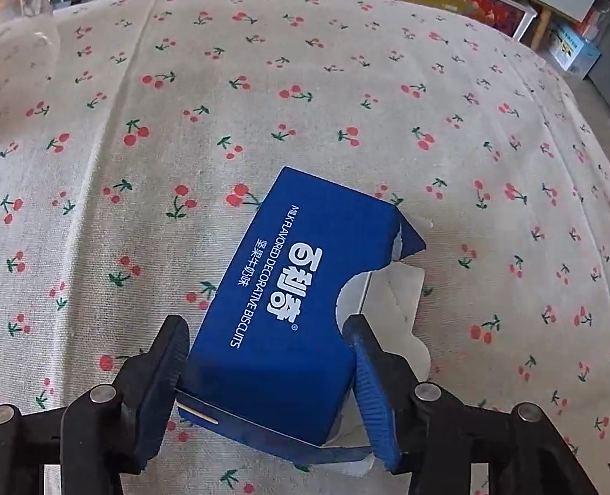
estimated depth of the cherry-print tablecloth near column 103, row 200 (centimeters): 14.1
point column 297, row 183 distance from lens (centimeters): 12.8
shallower of point column 70, row 98 and the torn blue biscuit box near column 291, row 294: torn blue biscuit box near column 291, row 294
